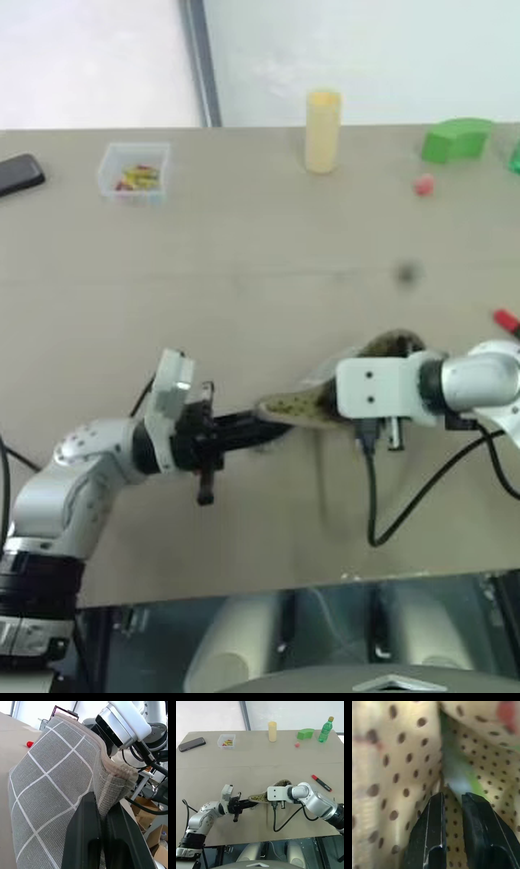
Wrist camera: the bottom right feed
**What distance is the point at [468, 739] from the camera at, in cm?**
Roughly 11.4cm.

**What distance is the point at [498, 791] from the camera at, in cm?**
Roughly 11.9cm.

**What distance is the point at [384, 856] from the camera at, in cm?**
Roughly 6.3cm.

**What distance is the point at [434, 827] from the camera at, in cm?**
Roughly 6.6cm.

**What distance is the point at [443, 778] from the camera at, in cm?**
Roughly 11.8cm.

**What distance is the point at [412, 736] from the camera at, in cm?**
Roughly 6.5cm.

